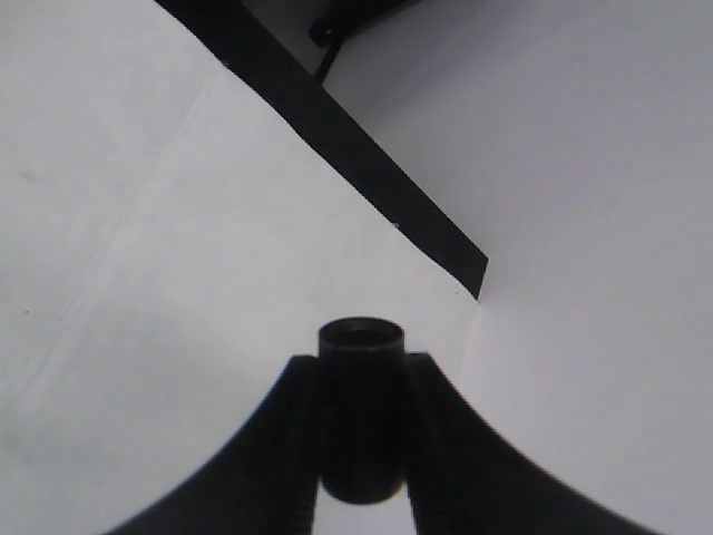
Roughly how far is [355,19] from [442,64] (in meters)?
0.468

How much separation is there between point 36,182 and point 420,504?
1.069ft

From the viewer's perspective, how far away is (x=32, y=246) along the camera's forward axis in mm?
330

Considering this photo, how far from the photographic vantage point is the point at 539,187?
678 mm

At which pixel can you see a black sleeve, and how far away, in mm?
(360, 408), 109 mm

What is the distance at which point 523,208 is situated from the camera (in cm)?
67.8

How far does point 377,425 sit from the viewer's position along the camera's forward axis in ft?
0.362

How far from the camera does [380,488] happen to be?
11.3 cm

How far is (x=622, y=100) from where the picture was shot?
26.04 inches

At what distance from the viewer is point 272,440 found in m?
0.082

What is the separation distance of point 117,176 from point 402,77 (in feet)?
2.772

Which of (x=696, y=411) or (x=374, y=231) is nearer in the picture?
(x=696, y=411)

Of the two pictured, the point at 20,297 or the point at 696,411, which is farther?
the point at 696,411

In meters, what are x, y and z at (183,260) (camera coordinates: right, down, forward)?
(-0.125, 0.013, 0.394)

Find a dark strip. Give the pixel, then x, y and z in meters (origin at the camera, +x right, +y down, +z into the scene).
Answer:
[334, 145], at (-0.021, -0.090, 0.509)

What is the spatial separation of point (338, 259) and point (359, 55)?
990 mm

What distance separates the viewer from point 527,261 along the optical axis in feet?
2.055

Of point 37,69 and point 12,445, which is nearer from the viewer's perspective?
point 12,445

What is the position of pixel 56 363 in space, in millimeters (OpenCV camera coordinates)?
(-181, 73, 331)
